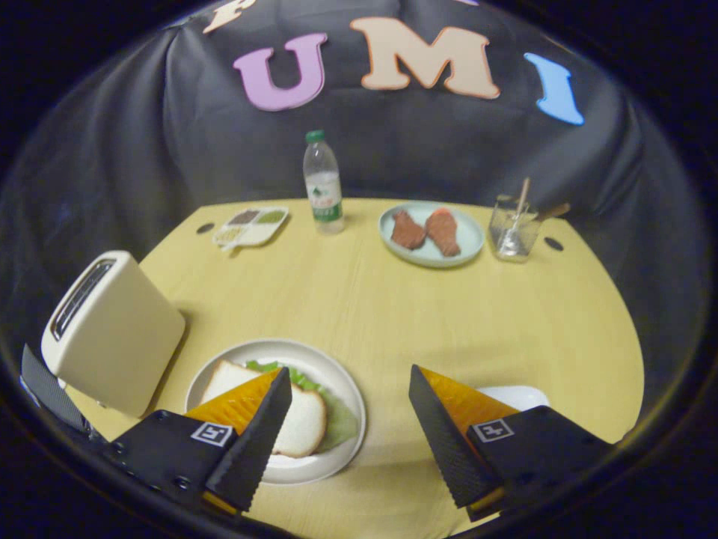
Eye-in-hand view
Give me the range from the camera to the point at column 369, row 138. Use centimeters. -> 56.7 centimeters or so.
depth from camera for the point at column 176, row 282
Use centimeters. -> Approximately 39.7 centimeters.
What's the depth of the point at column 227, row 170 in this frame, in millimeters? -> Around 674 millimeters.
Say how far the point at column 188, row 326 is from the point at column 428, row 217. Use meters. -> I get 0.521 meters.
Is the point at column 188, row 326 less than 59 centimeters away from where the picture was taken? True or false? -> true
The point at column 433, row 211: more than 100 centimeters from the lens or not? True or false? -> false
